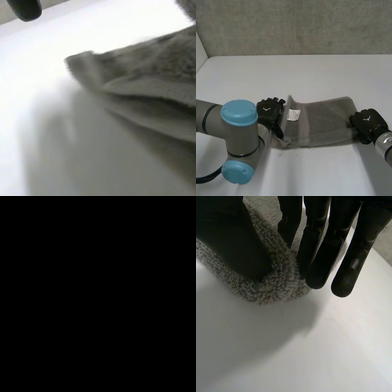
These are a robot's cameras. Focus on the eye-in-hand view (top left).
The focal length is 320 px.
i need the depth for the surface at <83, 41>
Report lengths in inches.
13.4 inches
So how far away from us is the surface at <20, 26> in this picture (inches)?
21.4 inches
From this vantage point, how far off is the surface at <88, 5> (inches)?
20.9 inches
